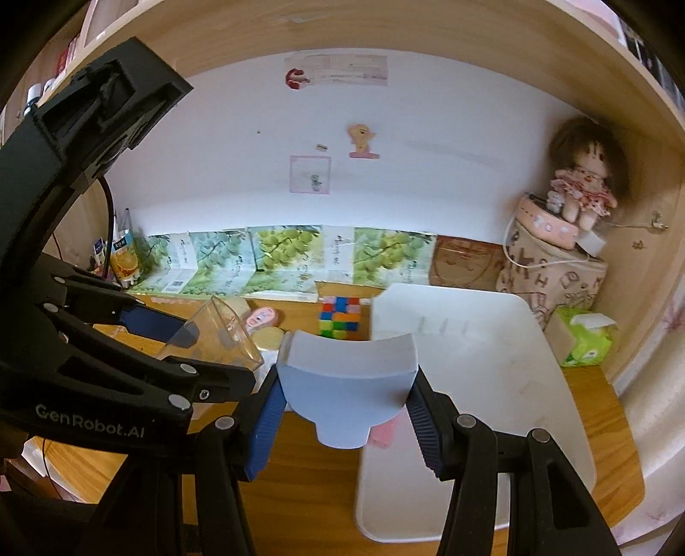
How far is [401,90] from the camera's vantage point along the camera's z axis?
321mm

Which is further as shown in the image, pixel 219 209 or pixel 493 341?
pixel 219 209

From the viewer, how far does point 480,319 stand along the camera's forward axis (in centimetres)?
39.0

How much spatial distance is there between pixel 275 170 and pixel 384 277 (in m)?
0.300

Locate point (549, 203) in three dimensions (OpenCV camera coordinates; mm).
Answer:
(366, -178, 347)

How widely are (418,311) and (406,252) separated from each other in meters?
0.160

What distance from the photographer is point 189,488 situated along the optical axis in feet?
0.679

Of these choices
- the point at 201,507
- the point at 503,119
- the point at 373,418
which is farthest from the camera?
the point at 503,119

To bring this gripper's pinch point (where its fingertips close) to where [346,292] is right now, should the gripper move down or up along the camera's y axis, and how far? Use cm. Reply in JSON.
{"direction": "up", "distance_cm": 5.5}

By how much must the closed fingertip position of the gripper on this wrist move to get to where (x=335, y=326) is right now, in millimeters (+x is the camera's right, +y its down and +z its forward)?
(-16, -3, 236)

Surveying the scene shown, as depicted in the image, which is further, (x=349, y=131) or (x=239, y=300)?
(x=239, y=300)

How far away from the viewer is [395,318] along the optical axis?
1.325ft

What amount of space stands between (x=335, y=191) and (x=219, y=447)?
453 millimetres

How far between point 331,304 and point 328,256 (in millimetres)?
172

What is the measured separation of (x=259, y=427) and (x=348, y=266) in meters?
0.479

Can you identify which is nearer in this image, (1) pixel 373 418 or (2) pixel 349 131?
(1) pixel 373 418

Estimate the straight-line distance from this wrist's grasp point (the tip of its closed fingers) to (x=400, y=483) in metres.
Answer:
0.199

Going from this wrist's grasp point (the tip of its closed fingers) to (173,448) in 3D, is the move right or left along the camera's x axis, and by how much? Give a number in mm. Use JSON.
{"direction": "left", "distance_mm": 53}

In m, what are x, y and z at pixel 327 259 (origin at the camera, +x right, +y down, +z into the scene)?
(-0.039, -0.087, 0.533)

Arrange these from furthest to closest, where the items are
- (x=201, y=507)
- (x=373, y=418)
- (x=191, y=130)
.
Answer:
1. (x=191, y=130)
2. (x=373, y=418)
3. (x=201, y=507)

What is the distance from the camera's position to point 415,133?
0.366m

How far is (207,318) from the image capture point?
138 millimetres

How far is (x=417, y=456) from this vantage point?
0.258 m

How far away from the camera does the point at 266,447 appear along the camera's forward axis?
3.10 inches

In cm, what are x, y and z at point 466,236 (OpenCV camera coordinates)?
(23.5, -13.0, 47.3)

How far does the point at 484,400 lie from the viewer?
31.2 cm

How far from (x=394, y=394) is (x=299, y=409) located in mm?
42
